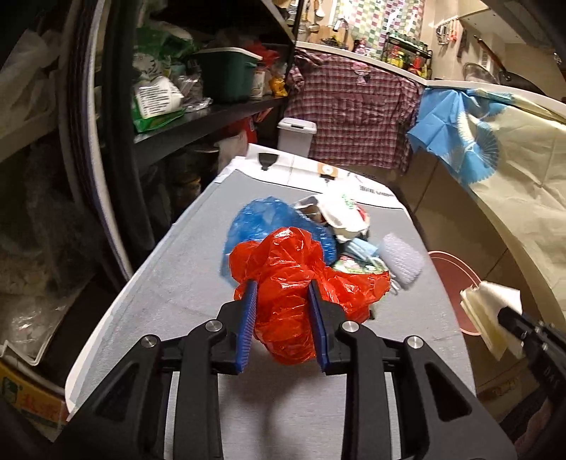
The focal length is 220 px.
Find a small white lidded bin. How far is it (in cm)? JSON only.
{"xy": [295, 136], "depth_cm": 103.3}
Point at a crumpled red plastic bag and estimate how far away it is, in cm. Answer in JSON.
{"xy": [283, 283], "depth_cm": 11.4}
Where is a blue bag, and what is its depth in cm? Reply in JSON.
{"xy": [255, 219], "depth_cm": 26.7}
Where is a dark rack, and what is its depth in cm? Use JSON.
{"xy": [212, 113], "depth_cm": 38.6}
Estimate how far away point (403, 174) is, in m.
1.186
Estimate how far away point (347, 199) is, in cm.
35.5
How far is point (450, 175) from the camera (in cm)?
70.7
